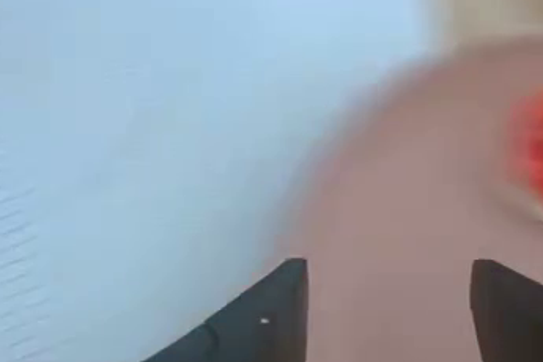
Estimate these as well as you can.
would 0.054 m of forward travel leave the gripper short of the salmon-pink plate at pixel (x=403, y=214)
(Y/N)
Y
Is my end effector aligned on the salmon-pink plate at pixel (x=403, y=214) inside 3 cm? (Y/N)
Y
